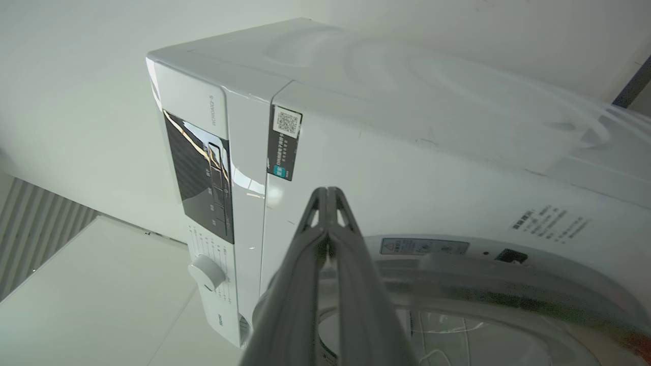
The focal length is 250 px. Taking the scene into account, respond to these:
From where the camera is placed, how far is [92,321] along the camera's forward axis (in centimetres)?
96.7

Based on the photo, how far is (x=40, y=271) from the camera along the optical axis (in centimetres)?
106.1

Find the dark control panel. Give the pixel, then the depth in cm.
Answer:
(198, 173), 27.8 cm

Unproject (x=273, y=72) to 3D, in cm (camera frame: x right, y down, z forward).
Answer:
(-4.9, -10.9, 25.2)

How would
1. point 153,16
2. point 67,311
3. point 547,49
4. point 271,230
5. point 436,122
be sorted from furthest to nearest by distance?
point 67,311, point 153,16, point 547,49, point 271,230, point 436,122

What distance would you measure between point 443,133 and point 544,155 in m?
0.097

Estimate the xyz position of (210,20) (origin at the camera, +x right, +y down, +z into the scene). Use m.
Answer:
(-0.345, -0.497, 0.761)

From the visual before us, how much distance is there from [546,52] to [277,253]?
2.616 ft

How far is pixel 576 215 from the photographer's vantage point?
191 mm

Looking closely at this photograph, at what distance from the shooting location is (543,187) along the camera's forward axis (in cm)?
18.5

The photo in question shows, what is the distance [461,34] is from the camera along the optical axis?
0.627m

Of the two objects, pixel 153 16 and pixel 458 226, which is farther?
pixel 153 16

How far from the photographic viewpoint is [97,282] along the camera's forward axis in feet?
3.603

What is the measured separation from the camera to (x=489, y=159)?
7.54 inches

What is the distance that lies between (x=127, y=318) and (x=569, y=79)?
171.5 cm

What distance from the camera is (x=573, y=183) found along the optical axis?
18.8cm

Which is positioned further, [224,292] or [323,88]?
[224,292]

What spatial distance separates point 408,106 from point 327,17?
57.7 cm
